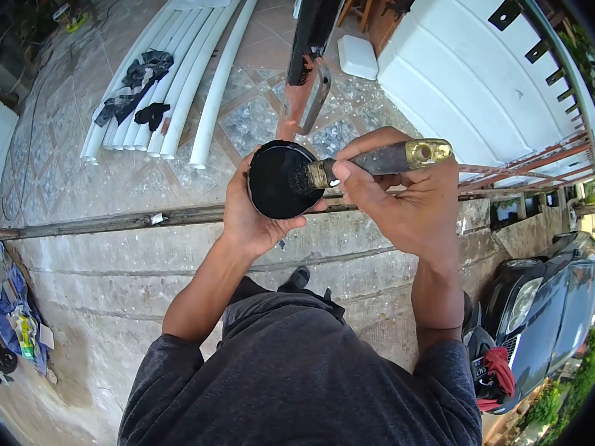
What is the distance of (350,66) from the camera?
4.021ft

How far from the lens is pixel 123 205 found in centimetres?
116.9

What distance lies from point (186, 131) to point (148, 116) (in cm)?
24.9

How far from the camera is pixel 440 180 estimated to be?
0.125 m

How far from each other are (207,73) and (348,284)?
165.1 cm

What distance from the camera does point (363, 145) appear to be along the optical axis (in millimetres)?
150

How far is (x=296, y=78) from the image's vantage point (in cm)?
26.3

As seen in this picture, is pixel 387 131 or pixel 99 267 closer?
pixel 387 131

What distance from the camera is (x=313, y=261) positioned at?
1.420 metres

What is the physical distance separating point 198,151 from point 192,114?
34.3cm

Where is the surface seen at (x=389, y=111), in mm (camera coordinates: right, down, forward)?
(658, -774, 1386)

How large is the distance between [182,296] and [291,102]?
33.3cm

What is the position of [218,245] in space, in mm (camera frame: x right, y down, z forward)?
(-93, 27, 261)

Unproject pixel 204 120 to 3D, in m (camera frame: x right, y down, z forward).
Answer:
(-0.479, -0.535, 1.039)

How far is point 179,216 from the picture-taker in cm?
134.2

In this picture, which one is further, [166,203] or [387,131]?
[166,203]

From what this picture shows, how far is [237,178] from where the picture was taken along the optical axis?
0.817 feet

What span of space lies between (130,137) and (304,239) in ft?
3.998

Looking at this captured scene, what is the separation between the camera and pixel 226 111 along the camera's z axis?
118.8 cm

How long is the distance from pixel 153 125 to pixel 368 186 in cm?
127.7
